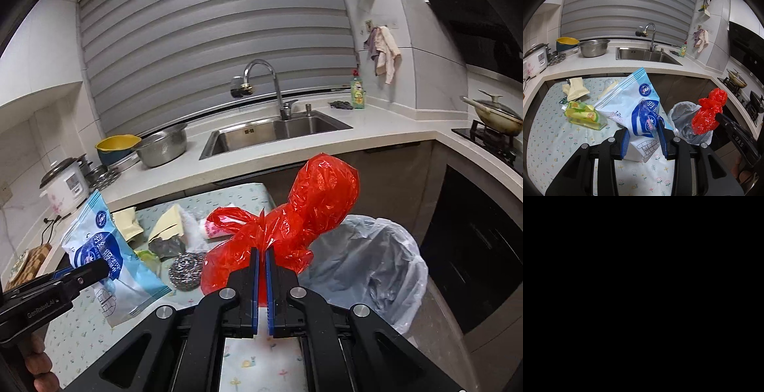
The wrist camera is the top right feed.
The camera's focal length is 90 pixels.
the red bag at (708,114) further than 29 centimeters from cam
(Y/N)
N.
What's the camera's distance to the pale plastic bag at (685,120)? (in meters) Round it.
0.52
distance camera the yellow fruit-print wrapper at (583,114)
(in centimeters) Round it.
23
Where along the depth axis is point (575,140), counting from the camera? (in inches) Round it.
9
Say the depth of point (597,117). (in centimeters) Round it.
25
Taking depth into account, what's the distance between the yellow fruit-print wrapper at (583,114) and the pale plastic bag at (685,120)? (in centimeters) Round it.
54
